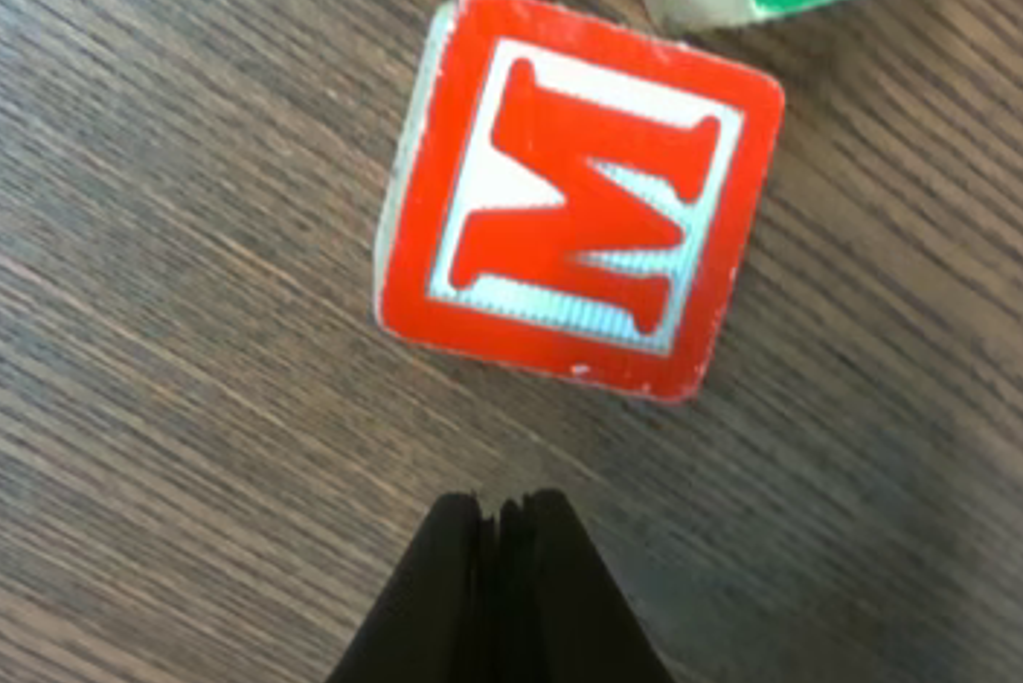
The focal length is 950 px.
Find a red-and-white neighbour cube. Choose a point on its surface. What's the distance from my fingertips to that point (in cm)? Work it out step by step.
Where the fingertips would meet: pixel (499, 544), depth ≈ 9.5 cm
Red-and-white neighbour cube: pixel (585, 132), depth ≈ 7.9 cm
Ahead = object depth − fingertip depth = 7.9 − 9.5 = -1.6 cm
Right of the fingertips ≈ 0.7 cm
Down from the fingertips ≈ -4.0 cm
Straight-line distance = √(ahead² + right² + down²) = √((-1.6)² + 0.7² + (-4.0)²) = 4.4 cm
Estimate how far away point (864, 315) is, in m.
0.118
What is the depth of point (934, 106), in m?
0.115
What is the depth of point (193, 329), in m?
0.108
